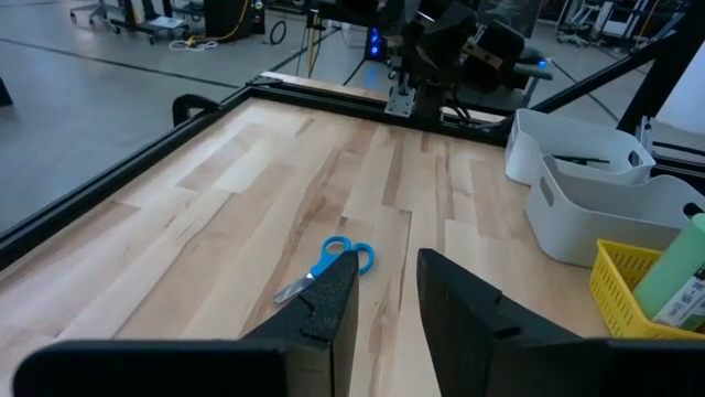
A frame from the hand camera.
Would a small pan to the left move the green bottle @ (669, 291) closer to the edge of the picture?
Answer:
yes
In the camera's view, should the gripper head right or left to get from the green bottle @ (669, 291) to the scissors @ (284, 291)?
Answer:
left
